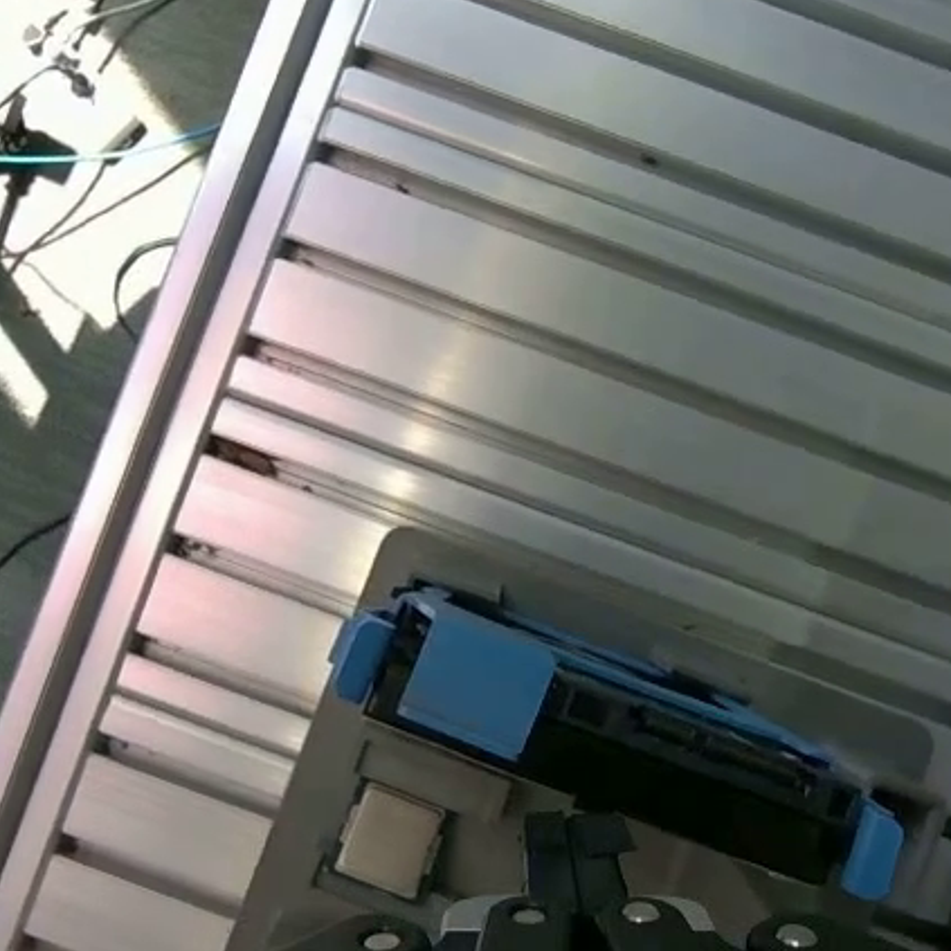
Camera-to-square silver processor chip range?
Answer: Approximately 314 mm.
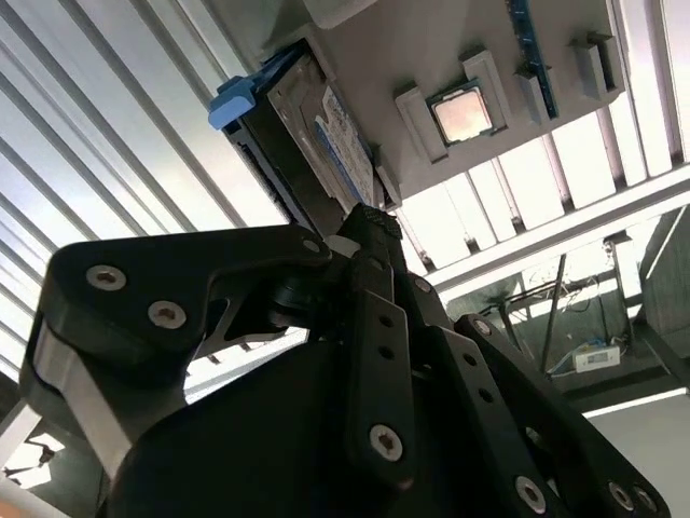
Camera-to-square silver processor chip range?
Answer: Approximately 284 mm.
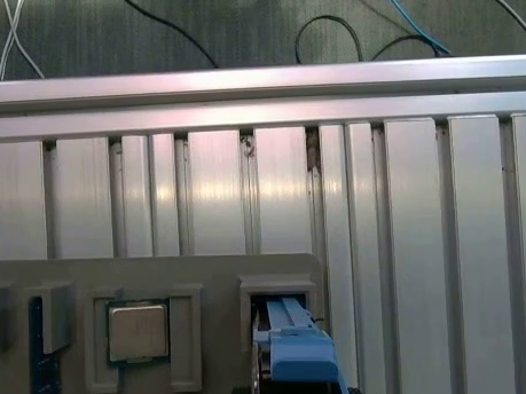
Camera-to-square silver processor chip range?
Answer: Approximately 255 mm.
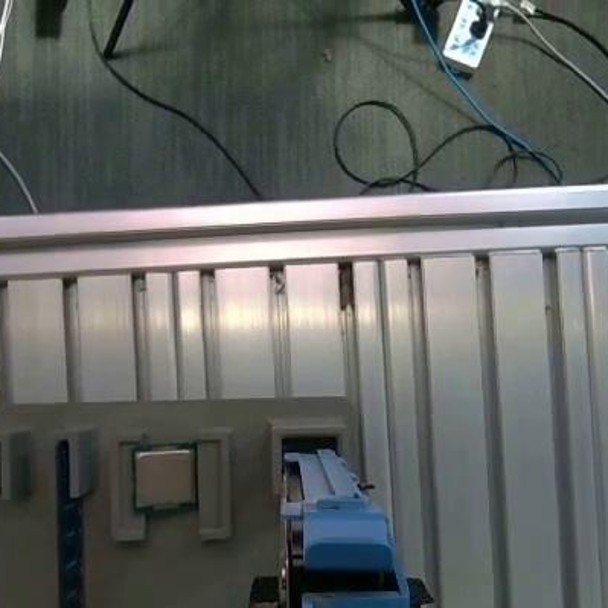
Camera-to-small silver chip range?
Answer: Approximately 329 mm.
